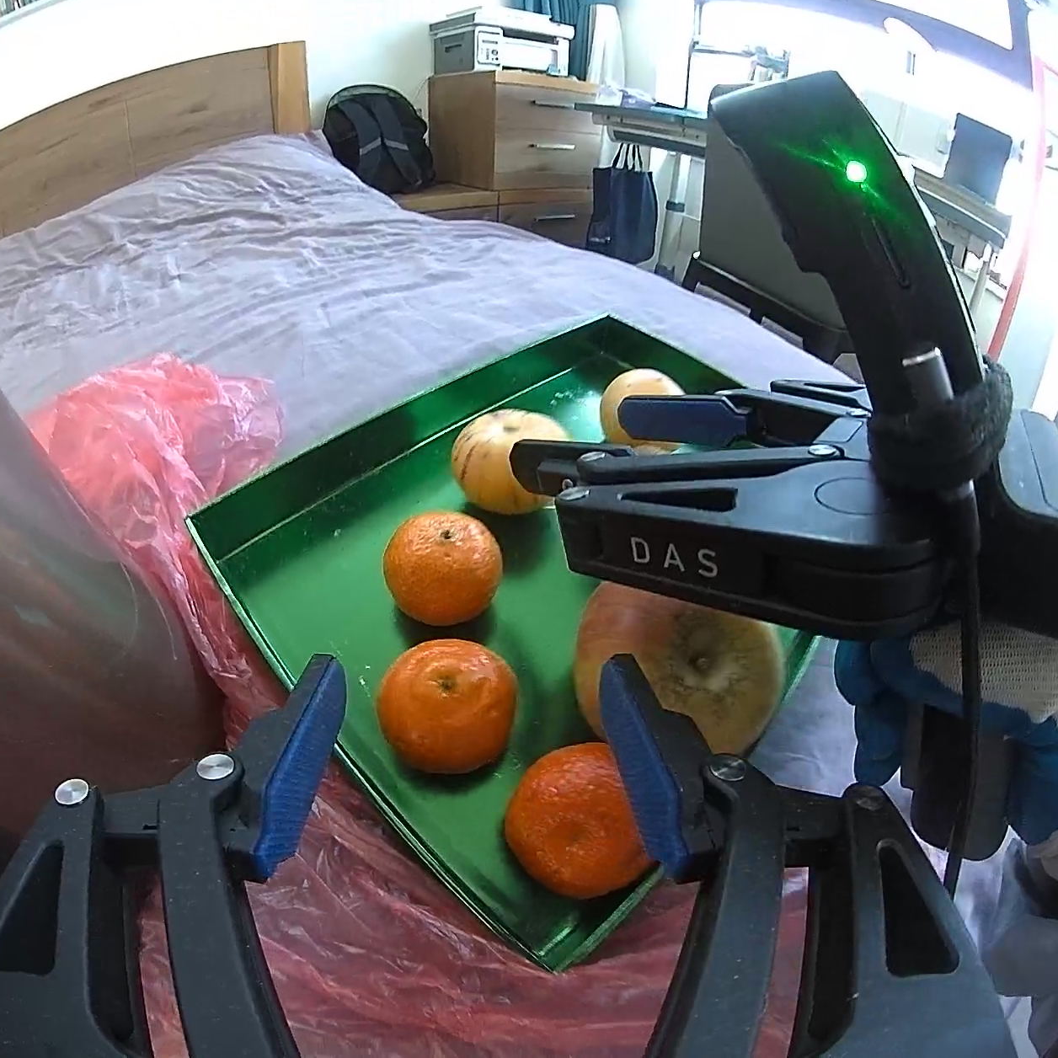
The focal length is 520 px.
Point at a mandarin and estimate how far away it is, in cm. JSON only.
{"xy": [446, 705], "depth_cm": 14.5}
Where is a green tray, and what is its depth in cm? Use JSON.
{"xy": [297, 553], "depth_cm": 22.5}
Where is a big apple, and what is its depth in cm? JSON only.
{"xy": [693, 680], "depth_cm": 13.1}
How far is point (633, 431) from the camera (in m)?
0.204
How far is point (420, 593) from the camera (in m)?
0.180
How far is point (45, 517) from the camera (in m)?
0.095
